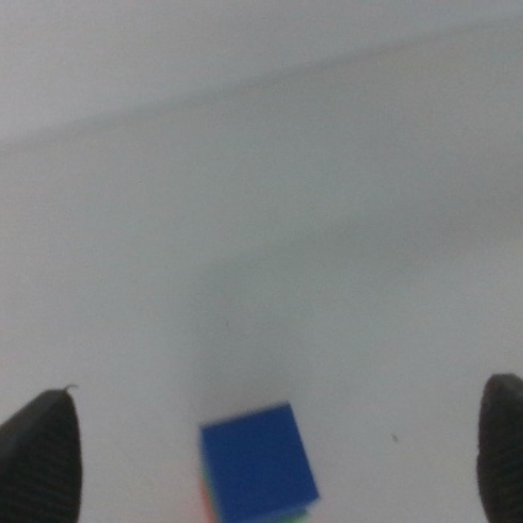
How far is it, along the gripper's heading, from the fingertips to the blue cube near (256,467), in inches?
6.6 in
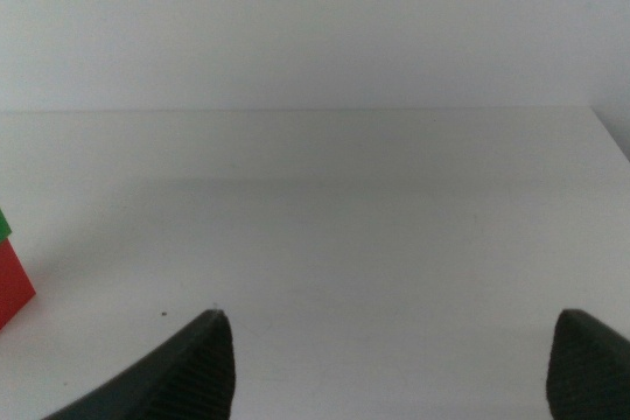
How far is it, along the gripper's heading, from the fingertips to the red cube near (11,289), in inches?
8.1 in
